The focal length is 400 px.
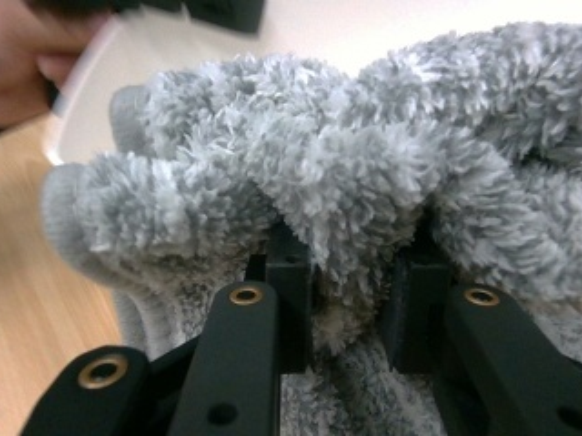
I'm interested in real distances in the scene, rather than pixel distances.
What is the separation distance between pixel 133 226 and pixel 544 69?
0.285ft

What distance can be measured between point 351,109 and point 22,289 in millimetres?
300

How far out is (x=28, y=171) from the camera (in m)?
0.414

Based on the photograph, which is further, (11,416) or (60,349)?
(60,349)

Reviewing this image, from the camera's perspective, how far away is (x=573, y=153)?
0.080 metres

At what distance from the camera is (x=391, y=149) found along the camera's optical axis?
72 mm

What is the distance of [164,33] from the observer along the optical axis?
0.212 metres

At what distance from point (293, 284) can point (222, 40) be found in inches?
7.64

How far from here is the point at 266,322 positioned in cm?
6.5

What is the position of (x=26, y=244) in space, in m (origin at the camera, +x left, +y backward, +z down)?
(0.215, -0.326, 0.022)

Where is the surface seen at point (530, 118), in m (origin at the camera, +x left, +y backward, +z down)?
(-0.048, -0.077, -0.020)

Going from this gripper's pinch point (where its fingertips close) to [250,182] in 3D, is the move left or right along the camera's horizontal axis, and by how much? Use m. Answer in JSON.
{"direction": "left", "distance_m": 0.020}

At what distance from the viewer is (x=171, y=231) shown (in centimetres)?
8.1

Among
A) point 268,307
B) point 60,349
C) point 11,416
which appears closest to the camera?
point 268,307

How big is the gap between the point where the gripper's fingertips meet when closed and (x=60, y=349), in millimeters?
218

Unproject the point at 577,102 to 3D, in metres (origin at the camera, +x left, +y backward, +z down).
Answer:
(-0.056, -0.075, -0.023)

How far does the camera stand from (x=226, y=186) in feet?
0.270

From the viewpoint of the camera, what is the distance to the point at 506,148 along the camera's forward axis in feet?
0.262

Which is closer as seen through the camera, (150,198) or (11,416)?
(150,198)

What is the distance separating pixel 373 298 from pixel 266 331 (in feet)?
0.101

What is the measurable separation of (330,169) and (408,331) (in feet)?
0.117

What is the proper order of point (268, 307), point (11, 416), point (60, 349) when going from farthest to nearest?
1. point (60, 349)
2. point (11, 416)
3. point (268, 307)

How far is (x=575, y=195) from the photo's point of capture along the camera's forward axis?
80mm

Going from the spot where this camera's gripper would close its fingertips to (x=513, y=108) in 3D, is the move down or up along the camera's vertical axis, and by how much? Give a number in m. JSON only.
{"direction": "up", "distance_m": 0.028}

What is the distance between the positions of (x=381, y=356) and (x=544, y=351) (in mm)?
38

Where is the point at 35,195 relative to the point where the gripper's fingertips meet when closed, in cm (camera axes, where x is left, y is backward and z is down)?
(25.4, -26.6, -2.8)
